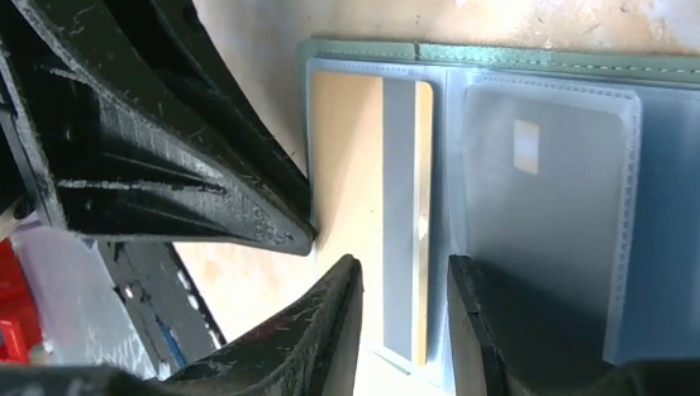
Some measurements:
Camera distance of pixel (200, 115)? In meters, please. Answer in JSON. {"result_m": 0.172}
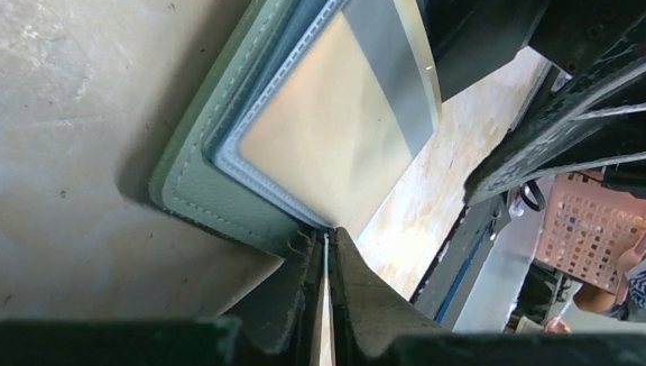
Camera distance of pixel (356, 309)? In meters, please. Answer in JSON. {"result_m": 0.085}
